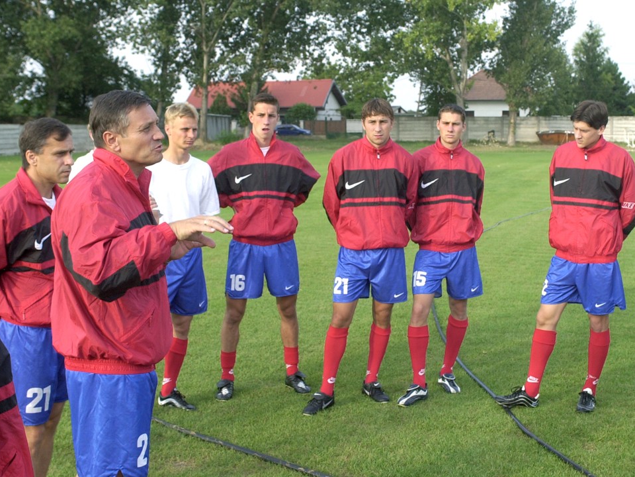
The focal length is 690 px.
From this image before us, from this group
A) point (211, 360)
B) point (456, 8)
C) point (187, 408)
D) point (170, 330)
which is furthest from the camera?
point (456, 8)

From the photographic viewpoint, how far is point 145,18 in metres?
42.7

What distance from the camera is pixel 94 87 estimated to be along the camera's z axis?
44.9 metres

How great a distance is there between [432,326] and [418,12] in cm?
4447

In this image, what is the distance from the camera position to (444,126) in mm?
5366

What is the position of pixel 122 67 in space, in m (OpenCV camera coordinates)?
(-13.00, -11.33, 45.70)

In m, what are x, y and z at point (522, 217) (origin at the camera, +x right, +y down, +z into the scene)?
(4.35, -0.44, 14.53)

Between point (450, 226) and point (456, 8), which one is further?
point (456, 8)

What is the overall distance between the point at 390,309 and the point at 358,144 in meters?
1.32

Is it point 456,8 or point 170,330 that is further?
point 456,8

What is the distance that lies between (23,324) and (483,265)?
296 inches

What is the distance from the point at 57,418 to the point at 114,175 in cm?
159

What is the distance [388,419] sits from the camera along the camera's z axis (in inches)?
191

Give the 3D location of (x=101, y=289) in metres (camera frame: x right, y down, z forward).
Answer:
(-0.78, 0.18, 2.48)

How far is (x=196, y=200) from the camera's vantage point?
16.4 ft

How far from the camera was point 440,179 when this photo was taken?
5.42 metres

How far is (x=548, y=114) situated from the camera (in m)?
56.9

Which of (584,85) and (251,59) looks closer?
(251,59)

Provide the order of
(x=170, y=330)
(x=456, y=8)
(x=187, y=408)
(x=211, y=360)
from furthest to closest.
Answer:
(x=456, y=8)
(x=211, y=360)
(x=187, y=408)
(x=170, y=330)

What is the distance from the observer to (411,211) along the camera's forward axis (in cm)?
556

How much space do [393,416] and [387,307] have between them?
2.79ft

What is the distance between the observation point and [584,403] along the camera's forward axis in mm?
4959

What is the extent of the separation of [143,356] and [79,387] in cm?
30
